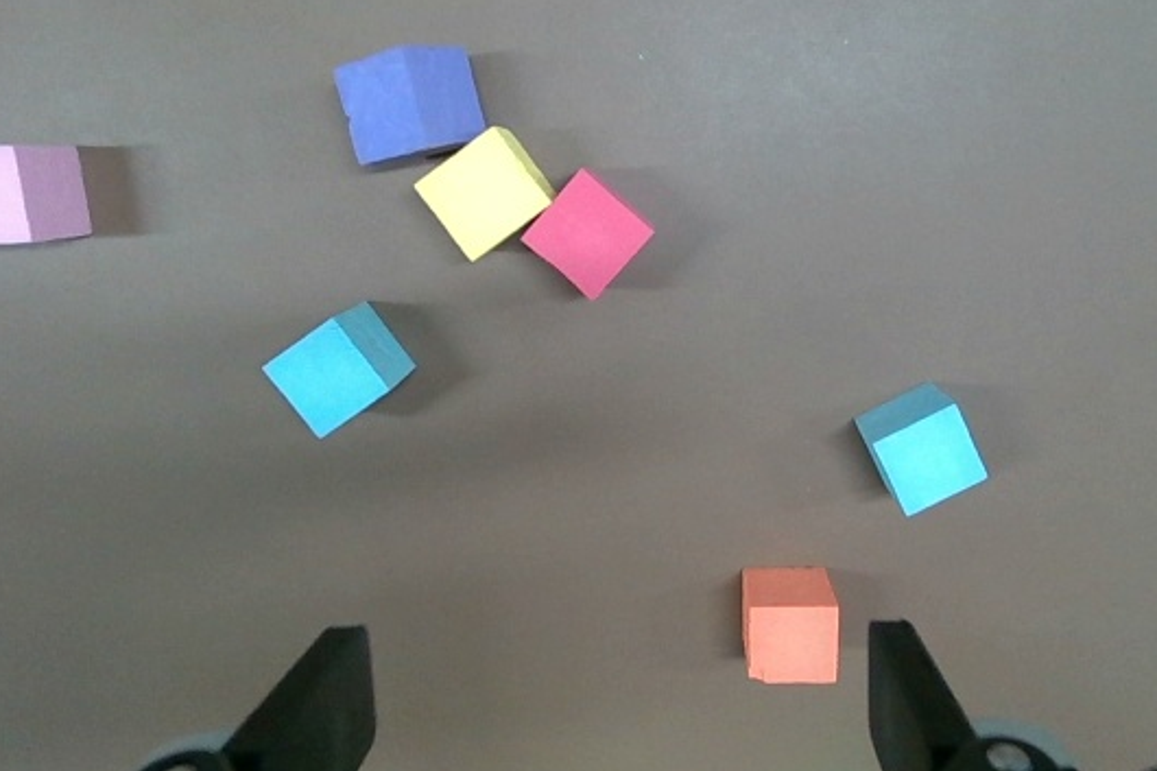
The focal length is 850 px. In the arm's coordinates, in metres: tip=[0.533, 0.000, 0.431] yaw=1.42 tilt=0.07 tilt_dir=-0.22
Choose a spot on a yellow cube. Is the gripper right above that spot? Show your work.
Yellow cube: at (485, 191)
Where the gripper would land: (659, 295)
Error right in the picture ≈ -0.104 m
Error up in the picture ≈ 0.074 m
Picture right, in the arm's axes = (cos(yaw), sin(yaw)) = (cos(1.42), sin(1.42)) = (0.150, 0.989)
Picture up, in the arm's axes = (-sin(yaw), cos(yaw)) = (-0.989, 0.150)
Move = error right * picture right + error up * picture up = -0.104 * (0.150, 0.989) + 0.074 * (-0.989, 0.150) = (-0.089, -0.092) m
Goal = tip + move = (0.533, 0.000) + (-0.089, -0.092) = (0.444, -0.092) m
Distance to move = sqrt((-0.089)^2 + (-0.092)^2) = 0.128 m
Lined up (within 0.02 m)? 0.128 >= 0.02, so no
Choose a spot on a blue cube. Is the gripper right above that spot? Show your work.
Blue cube: at (407, 95)
Where the gripper would land: (659, 295)
Error right in the picture ≈ -0.144 m
Error up in the picture ≈ 0.132 m
Picture right, in the arm's axes = (cos(yaw), sin(yaw)) = (cos(1.42), sin(1.42)) = (0.150, 0.989)
Picture up, in the arm's axes = (-sin(yaw), cos(yaw)) = (-0.989, 0.150)
Move = error right * picture right + error up * picture up = -0.144 * (0.150, 0.989) + 0.132 * (-0.989, 0.150) = (-0.152, -0.123) m
Goal = tip + move = (0.533, 0.000) + (-0.152, -0.123) = (0.381, -0.123) m
Distance to move = sqrt((-0.152)^2 + (-0.123)^2) = 0.196 m
Lined up (within 0.02 m)? 0.196 >= 0.02, so no
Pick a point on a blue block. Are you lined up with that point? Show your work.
Blue block: at (346, 365)
Where the gripper would land: (659, 295)
Error right in the picture ≈ -0.197 m
Error up in the picture ≈ -0.033 m
Picture right, in the arm's axes = (cos(yaw), sin(yaw)) = (cos(1.42), sin(1.42)) = (0.150, 0.989)
Picture up, in the arm's axes = (-sin(yaw), cos(yaw)) = (-0.989, 0.150)
Move = error right * picture right + error up * picture up = -0.197 * (0.150, 0.989) + (-0.033) * (-0.989, 0.150) = (0.003, -0.200) m
Goal = tip + move = (0.533, 0.000) + (0.003, -0.200) = (0.536, -0.200) m
Distance to move = sqrt(0.003^2 + (-0.200)^2) = 0.200 m
Lined up (within 0.02 m)? 0.200 >= 0.02, so no
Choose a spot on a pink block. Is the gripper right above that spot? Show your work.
Pink block: at (588, 234)
Where the gripper would land: (659, 295)
Error right in the picture ≈ -0.042 m
Error up in the picture ≈ 0.046 m
Picture right, in the arm's axes = (cos(yaw), sin(yaw)) = (cos(1.42), sin(1.42)) = (0.150, 0.989)
Picture up, in the arm's axes = (-sin(yaw), cos(yaw)) = (-0.989, 0.150)
Move = error right * picture right + error up * picture up = -0.042 * (0.150, 0.989) + 0.046 * (-0.989, 0.150) = (-0.052, -0.035) m
Goal = tip + move = (0.533, 0.000) + (-0.052, -0.035) = (0.481, -0.035) m
Distance to move = sqrt((-0.052)^2 + (-0.035)^2) = 0.063 m
Lined up (within 0.02 m)? 0.063 >= 0.02, so no
